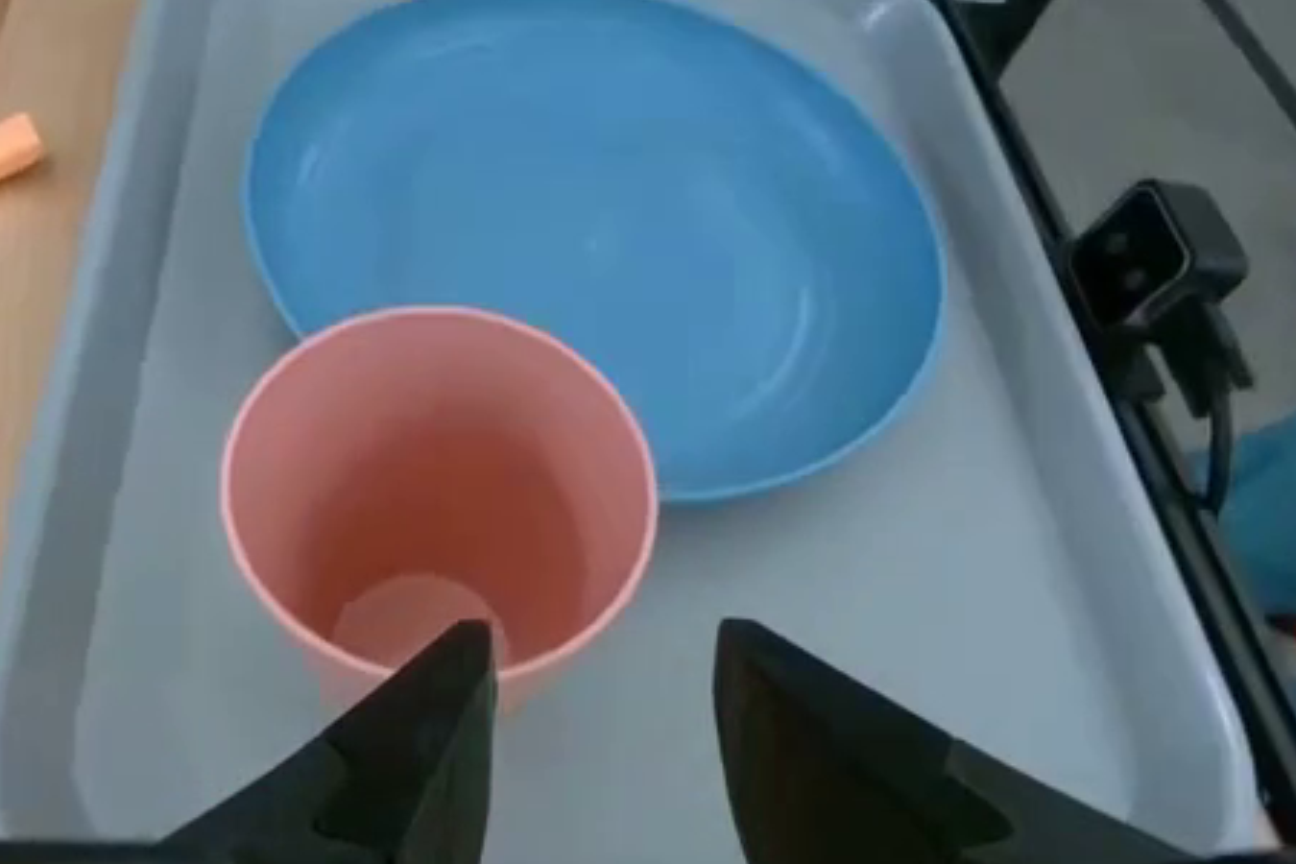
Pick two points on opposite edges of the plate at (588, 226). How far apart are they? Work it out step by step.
True size ≈ 25.4 cm
Edge pixels: (287, 77), (923, 363)
Size in the image = √((923 − 287)² + (363 − 77)²) = 697 px
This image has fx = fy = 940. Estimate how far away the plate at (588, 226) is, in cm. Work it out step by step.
Depth = focal length × true size ÷ size in the image = 940 × 25.4 ÷ 697 = 34.3 cm
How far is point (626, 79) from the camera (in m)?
0.406
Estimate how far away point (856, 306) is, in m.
0.360
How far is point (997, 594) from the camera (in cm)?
31.9
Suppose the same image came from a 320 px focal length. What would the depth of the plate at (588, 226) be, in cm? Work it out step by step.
Depth = focal length × true size ÷ size in the image = 320 × 25.4 ÷ 697 = 11.7 cm
